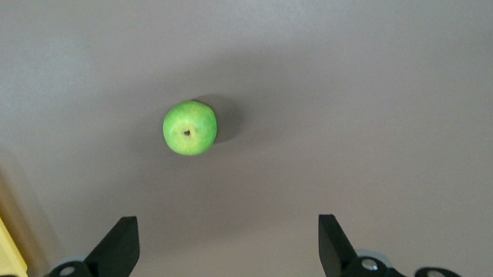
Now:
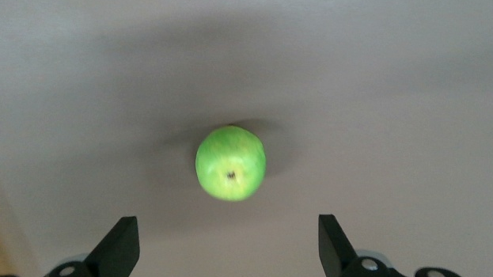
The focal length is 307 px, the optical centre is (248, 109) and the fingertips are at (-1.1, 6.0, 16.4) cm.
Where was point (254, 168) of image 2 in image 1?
[203, 125]
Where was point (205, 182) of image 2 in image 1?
[170, 141]
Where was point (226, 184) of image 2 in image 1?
[184, 139]
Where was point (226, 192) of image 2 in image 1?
[185, 146]
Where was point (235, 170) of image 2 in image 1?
[189, 128]
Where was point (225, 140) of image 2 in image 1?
[181, 108]
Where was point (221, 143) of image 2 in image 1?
[178, 110]
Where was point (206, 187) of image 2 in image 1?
[172, 145]
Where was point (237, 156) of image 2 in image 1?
[188, 117]
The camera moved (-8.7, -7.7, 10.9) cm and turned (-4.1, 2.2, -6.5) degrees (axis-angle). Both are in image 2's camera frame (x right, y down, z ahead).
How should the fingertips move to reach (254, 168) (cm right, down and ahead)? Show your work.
In image 1: (203, 125)
Lens distortion: small
Corrected for the turn = (203, 125) rotated by (4.1, -2.2, 6.5) degrees = (191, 97)
Shift in y = 97 − 168 = -71 px
Pixels from centre = 97 − 109 = -12 px
Depth = (focal length × move down − pixels from centre × move ahead) / shift = (307 × (-7.7) − (-12) × 10.9) / (-71) = (-2363.9 − (-130.8)) / (-71) = -2233.1 / (-71) = 31.5 cm
Right of the camera = (x − centre x) × depth / focal length = (254 − 248) × 31.5 / 307 = 0.6 cm
Down from the camera = (y − centre y) × depth / focal length = (168 − 109) × 31.5 / 307 = 6.1 cm
Offset = (right, down, depth) − fingertips = (0.6, 6.1, 31.5) − (-1.1, 6.0, 16.4) = (1.7, 0.1, 15.1) cm
Between the fingers? no
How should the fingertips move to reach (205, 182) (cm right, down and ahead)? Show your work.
In image 1: (170, 141)
Lens distortion: small
Corrected for the turn = (170, 141) rotated by (4.1, -2.2, 6.5) degrees = (156, 109)
Shift in y = 109 − 182 = -73 px
Pixels from centre = 109 − 109 = 0 px
Depth = (focal length × move down − pixels from centre × move ahead) / shift = (307 × (-7.7) − 0 × 10.9) / (-73) = (-2363.9 − 0) / (-73) = -2363.9 / (-73) = 32.4 cm
Right of the camera = (x − centre x) × depth / focal length = (205 − 248) × 32.4 / 307 = -4.5 cm
Down from the camera = (y − centre y) × depth / focal length = (182 − 109) × 32.4 / 307 = 7.7 cm
Offset = (right, down, depth) − fingertips = (-4.5, 7.7, 32.4) − (-1.1, 6.0, 16.4) = (-3.4, 1.7, 16.0) cm
Between the fingers? no
